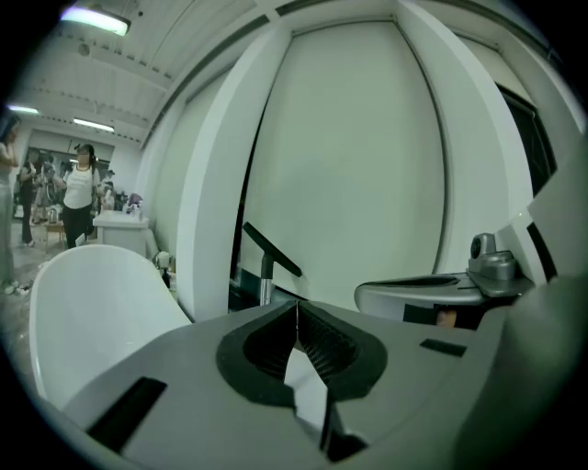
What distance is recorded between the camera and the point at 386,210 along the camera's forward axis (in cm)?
38.7

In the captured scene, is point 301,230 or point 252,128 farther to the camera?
point 252,128

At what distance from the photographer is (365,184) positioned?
0.418m

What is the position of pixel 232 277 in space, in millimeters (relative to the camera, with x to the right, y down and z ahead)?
(-488, 349, 1011)

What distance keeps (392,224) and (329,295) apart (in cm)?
32.0

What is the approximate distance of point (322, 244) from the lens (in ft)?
1.591

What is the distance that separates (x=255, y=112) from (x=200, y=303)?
1.039 meters

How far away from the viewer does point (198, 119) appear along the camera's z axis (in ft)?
3.259

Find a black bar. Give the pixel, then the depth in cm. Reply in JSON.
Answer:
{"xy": [272, 251], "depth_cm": 44.8}

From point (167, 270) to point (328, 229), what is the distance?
1.206 m

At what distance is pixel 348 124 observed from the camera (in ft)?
1.434

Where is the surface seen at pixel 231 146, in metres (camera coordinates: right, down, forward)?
(-0.298, -0.413, 0.561)

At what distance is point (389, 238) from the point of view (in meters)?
0.382

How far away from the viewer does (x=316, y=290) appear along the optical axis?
49.0 cm

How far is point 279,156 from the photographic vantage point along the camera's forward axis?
22.88 inches

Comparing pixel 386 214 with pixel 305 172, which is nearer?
pixel 386 214

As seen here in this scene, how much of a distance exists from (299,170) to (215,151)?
374 mm

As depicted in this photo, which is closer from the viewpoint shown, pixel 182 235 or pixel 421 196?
pixel 421 196
